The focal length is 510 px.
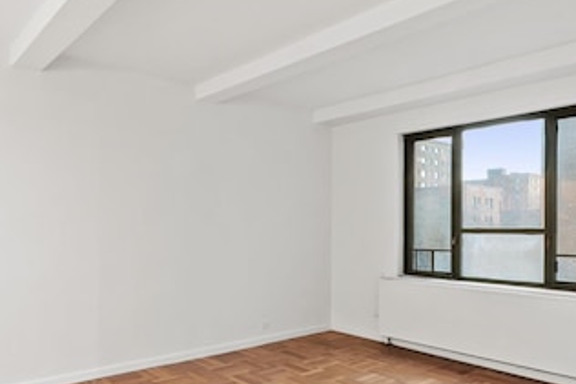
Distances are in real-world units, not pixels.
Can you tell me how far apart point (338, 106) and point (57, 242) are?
3.29m

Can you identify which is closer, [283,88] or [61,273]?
[61,273]

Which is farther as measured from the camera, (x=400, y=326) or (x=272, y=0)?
(x=400, y=326)

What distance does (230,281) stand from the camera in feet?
16.2

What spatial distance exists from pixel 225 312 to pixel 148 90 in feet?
7.26

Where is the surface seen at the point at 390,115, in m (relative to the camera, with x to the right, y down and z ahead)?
(1.00, -0.76, 5.68)

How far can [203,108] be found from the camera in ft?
15.8

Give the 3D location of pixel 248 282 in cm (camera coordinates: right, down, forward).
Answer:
(-42, 94, 512)

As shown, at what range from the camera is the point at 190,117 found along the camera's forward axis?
15.4 ft

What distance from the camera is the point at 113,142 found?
13.3ft

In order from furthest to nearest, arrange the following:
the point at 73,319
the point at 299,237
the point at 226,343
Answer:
the point at 299,237 > the point at 226,343 > the point at 73,319

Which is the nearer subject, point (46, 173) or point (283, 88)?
point (46, 173)

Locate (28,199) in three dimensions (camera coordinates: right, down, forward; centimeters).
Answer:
(-193, 4, 348)

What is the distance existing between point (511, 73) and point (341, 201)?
222cm

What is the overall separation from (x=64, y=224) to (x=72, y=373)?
1.19 meters

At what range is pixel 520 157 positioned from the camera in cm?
500

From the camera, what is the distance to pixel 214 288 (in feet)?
15.7

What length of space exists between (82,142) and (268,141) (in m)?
2.12

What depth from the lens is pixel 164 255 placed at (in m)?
4.37

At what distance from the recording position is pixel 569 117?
4732mm

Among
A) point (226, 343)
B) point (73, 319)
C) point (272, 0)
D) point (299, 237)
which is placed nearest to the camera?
point (272, 0)

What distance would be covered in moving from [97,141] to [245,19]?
1537 mm

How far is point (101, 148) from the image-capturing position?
3.96 meters
